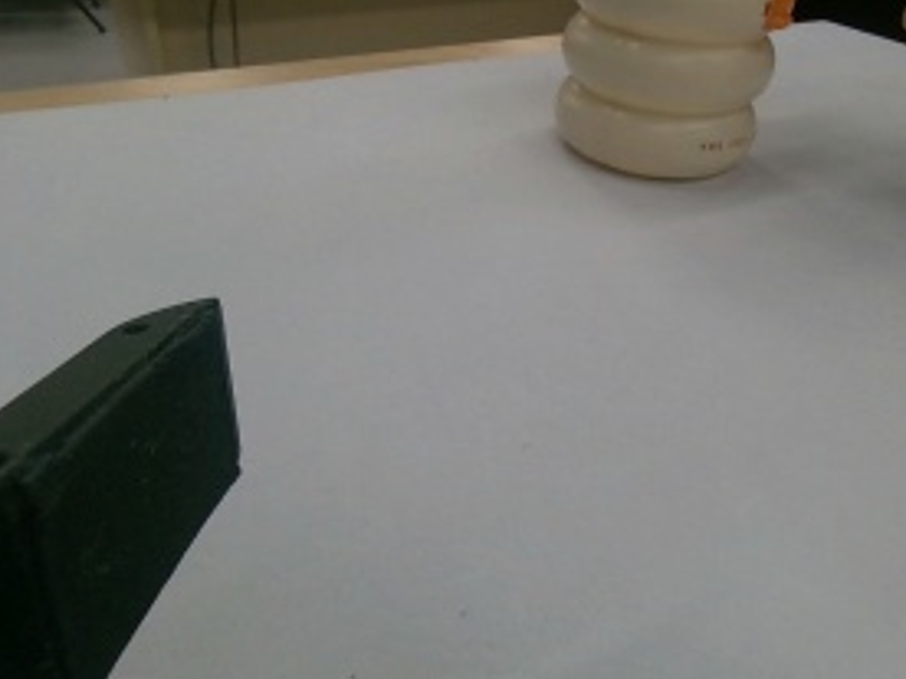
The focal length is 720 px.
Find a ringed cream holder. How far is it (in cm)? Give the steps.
Location: (664, 41)
Edges: (566, 30), (770, 81)
Apparent span = √((770 - 566)² + (81 - 30)²) = 210 px
Actual span ≈ 9.8 cm
Distance = focal length × actual span / apparent span = 720 × 9.8 / 210 = 33.6 cm
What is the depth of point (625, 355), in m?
0.236
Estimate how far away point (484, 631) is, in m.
0.153
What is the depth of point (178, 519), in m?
0.078
